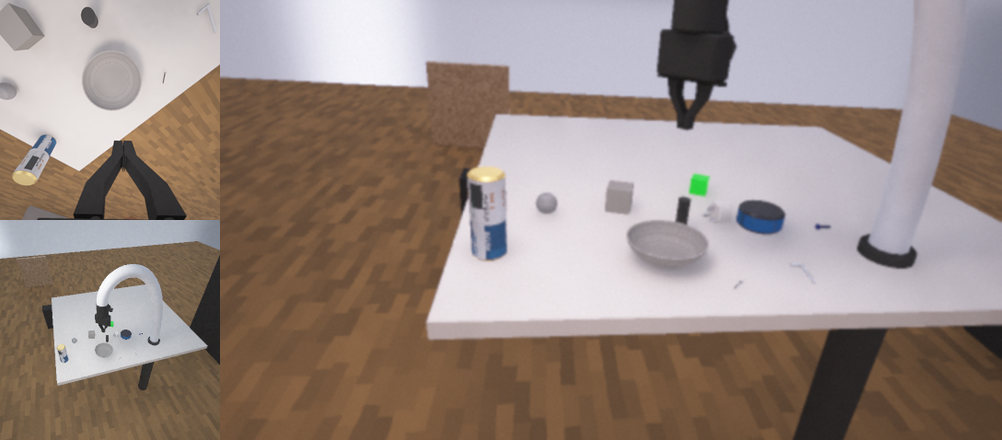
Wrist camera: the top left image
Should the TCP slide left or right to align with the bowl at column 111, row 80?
Left.
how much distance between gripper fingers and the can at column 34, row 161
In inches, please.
10.8 inches.
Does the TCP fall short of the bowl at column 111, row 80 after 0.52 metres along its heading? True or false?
False.
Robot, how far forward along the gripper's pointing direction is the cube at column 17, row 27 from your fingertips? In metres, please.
0.160 metres.
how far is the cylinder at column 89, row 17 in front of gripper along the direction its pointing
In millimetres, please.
153 millimetres.
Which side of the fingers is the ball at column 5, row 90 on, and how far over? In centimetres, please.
Left by 24.6 centimetres.
